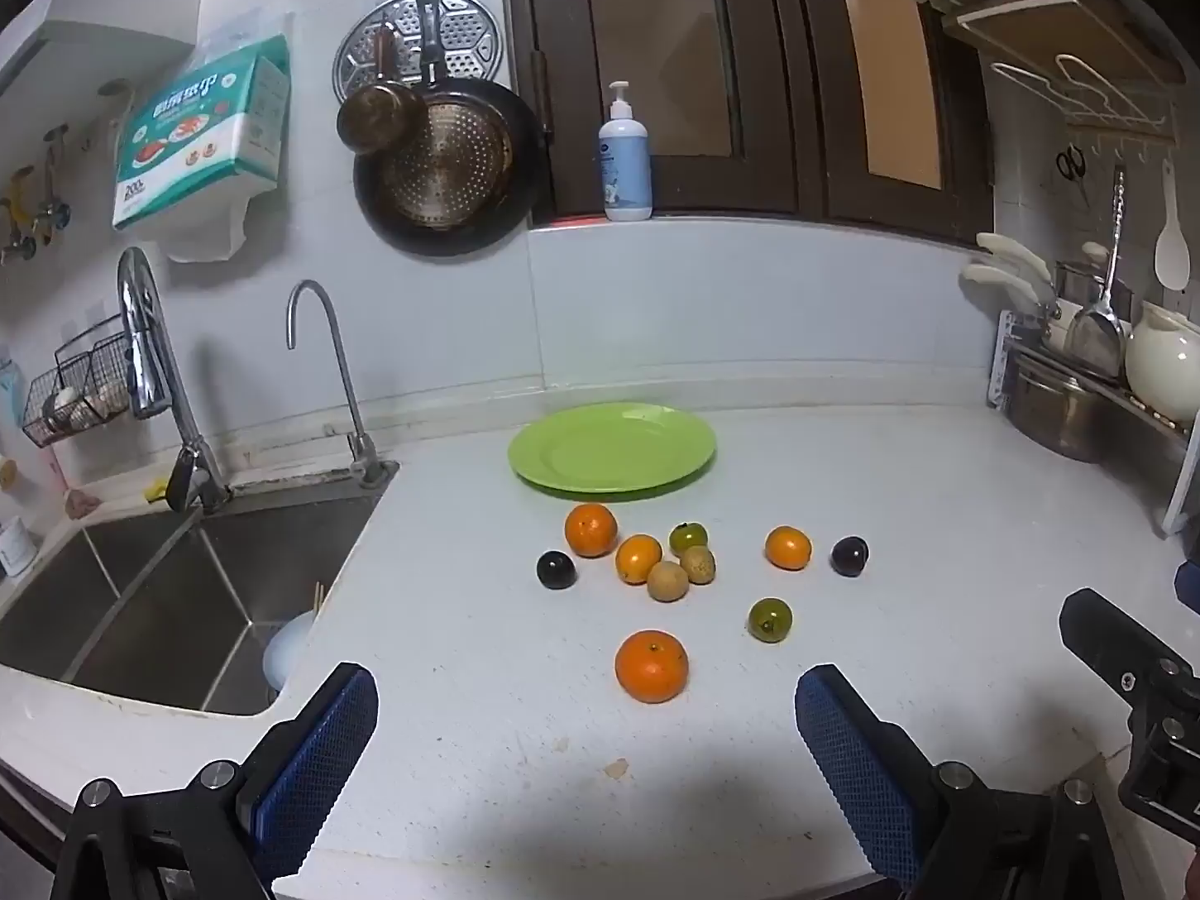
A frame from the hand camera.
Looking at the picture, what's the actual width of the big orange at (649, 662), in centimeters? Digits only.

4.1

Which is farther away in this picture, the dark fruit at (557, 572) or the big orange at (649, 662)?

dark fruit

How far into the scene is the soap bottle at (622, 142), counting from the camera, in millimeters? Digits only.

472

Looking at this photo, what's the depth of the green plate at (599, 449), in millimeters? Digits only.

555

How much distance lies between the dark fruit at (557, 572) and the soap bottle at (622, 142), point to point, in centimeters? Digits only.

49.7

